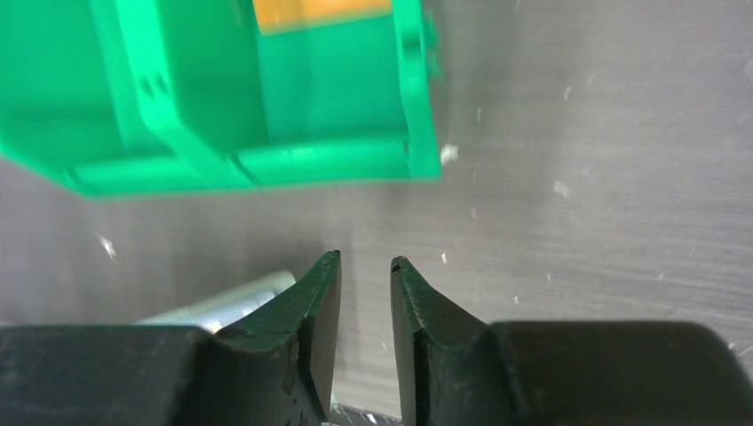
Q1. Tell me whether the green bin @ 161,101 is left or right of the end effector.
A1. Left

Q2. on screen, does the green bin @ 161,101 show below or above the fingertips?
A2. Above

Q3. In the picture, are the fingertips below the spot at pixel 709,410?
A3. No

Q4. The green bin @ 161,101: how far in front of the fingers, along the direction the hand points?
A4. 7.0 centimetres

